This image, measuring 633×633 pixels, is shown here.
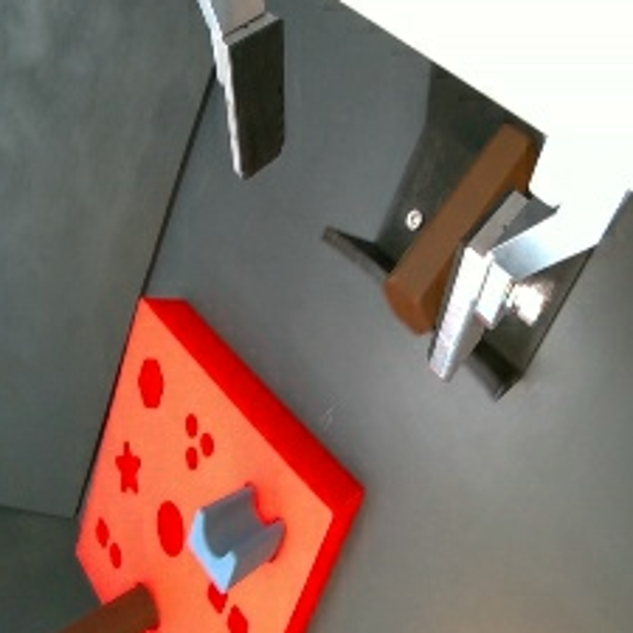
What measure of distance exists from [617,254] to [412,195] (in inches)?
4.88

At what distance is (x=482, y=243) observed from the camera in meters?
0.101

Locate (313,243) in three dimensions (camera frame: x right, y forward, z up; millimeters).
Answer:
(-2, 355, 44)

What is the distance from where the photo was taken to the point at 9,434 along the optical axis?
48.5cm

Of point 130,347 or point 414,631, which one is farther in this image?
point 130,347

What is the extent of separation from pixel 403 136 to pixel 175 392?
0.777ft

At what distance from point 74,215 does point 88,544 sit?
0.248 m

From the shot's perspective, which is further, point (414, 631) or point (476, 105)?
point (414, 631)

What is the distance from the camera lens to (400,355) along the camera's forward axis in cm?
31.5

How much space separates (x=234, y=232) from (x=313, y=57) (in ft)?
0.425

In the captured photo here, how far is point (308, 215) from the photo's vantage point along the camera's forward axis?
0.358 m

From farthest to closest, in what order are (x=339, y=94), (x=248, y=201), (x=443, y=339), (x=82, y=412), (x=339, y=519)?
(x=82, y=412), (x=248, y=201), (x=339, y=94), (x=339, y=519), (x=443, y=339)

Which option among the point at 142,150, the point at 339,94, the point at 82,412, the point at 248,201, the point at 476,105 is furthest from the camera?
the point at 82,412

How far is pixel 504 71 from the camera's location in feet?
0.243

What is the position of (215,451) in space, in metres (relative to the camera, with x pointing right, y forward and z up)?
(-0.080, 0.344, -0.080)

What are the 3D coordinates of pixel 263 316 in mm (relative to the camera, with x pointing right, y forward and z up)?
(-46, 382, 0)

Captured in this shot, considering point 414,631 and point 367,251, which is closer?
point 367,251

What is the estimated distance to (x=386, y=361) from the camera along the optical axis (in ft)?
1.052

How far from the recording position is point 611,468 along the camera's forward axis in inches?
9.72

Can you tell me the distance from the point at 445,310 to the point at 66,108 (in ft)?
1.318

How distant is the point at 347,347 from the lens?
1.109 feet

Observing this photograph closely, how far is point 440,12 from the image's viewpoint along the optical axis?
0.079 meters

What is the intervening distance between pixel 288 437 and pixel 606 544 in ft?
0.682
